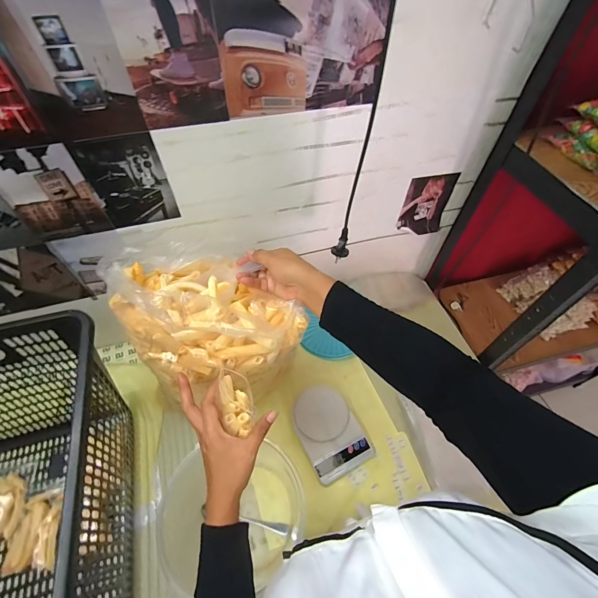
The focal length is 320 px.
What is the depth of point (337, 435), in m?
0.653
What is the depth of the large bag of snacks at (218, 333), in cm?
49.5
